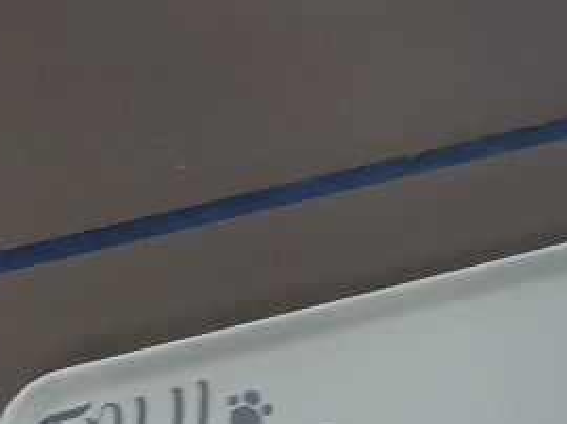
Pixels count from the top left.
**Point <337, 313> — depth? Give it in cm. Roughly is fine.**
45

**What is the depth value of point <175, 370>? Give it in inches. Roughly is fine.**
17

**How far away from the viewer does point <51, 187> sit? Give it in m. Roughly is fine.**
0.44

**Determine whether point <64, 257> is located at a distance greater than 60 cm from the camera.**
no

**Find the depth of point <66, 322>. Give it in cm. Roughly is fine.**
43

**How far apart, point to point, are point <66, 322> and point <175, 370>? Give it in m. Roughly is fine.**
0.05

